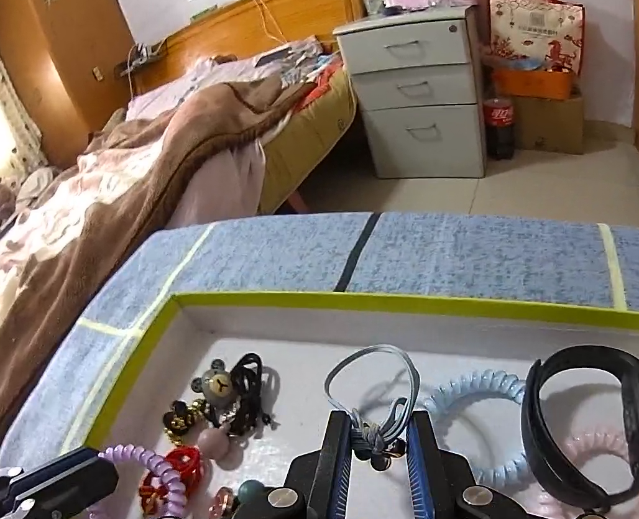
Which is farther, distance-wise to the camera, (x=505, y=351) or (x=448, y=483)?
(x=505, y=351)

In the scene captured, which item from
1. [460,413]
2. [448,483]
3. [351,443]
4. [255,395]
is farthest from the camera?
[255,395]

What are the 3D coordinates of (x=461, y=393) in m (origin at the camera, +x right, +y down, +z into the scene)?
(0.057, 0.053, 0.139)

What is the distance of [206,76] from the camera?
4.912 feet

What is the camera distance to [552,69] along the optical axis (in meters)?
1.04

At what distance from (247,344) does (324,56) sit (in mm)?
1400

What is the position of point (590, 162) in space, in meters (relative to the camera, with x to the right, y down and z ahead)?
(0.948, -0.402, 1.107)

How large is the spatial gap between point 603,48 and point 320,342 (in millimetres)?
1583

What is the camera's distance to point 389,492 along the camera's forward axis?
12.3 centimetres

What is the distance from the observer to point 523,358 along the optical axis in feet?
0.47

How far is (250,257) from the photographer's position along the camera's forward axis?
27.8cm

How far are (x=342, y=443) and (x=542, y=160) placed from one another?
140.9 centimetres

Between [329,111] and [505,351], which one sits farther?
[329,111]

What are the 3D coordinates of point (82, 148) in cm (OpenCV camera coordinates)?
(-135.4, -68.1, 181.5)

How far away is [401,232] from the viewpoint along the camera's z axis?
24.1 cm

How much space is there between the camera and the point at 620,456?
95 mm

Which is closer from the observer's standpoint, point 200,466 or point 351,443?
point 351,443

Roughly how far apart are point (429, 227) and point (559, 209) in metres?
0.98

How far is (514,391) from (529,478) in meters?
0.04

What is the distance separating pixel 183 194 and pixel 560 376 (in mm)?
655

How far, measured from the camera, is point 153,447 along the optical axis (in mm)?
177

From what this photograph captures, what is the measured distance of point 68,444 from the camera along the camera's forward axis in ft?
0.65

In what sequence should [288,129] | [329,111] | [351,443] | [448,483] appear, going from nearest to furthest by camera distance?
1. [448,483]
2. [351,443]
3. [288,129]
4. [329,111]
